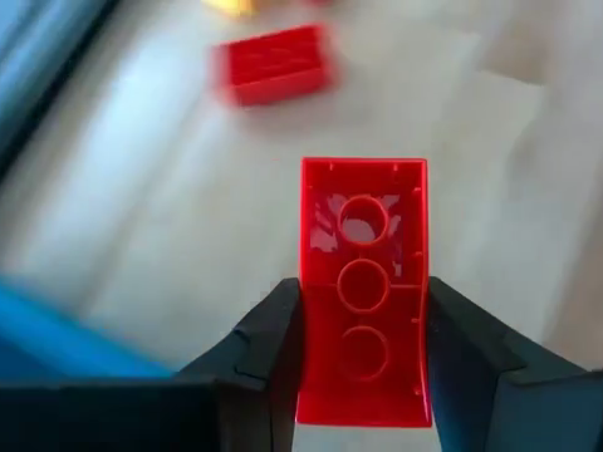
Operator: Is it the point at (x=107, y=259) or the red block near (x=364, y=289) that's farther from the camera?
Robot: point at (x=107, y=259)
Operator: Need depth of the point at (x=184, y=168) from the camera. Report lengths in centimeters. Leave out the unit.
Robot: 25.2
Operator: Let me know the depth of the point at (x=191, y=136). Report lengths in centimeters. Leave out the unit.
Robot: 25.8
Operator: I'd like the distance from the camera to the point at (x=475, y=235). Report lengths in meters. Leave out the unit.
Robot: 0.208
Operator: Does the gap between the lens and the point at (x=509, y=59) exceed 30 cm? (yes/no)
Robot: no
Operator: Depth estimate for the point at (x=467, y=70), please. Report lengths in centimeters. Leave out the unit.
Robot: 23.4
